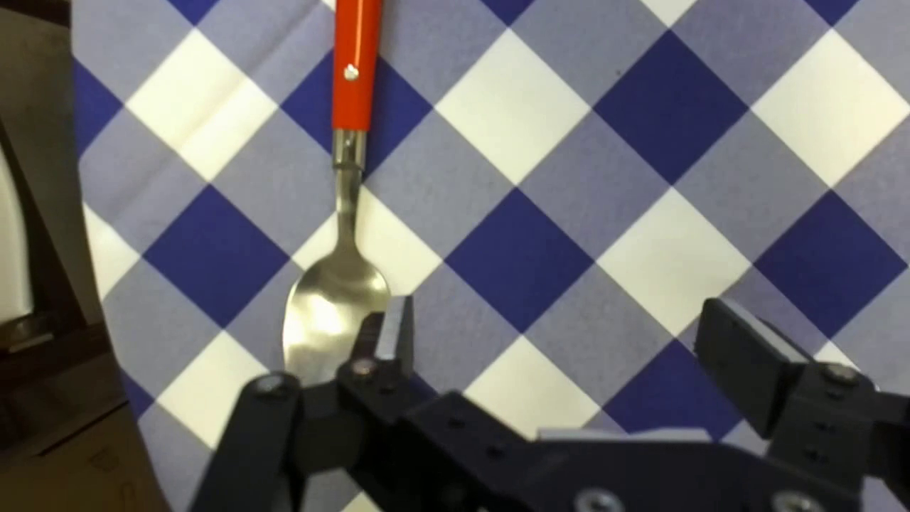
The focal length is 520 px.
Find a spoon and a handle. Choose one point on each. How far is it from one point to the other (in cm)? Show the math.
Spoon: pixel (339, 292), depth: about 20.9 cm
Handle: pixel (345, 107), depth: about 19.2 cm
Gap in the image plane: about 6.9 cm
Depth gap = 20.9 - 19.2 = 1.7 cm
Distance = sqrt(gap in the image plane^2 + depth gap^2) = sqrt(6.9^2 + 1.7^2) = 7.1 cm
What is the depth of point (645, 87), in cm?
19.8
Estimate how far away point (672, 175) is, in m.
0.20
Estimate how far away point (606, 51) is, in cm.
19.7
